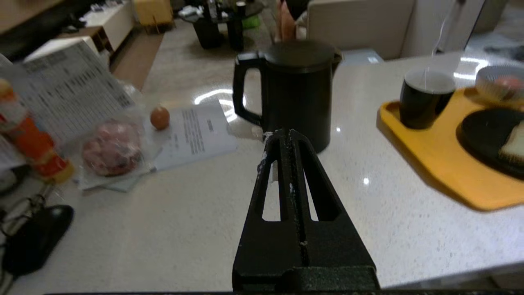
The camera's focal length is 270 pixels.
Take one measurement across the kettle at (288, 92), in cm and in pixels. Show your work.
True size ≈ 17.4 cm
Edge pixels: (233, 86), (331, 98)
Apparent size = √((331 - 233)² + (98 - 86)²) = 99 px
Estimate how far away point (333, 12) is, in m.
1.862
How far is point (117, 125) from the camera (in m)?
0.559
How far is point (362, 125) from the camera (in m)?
0.570
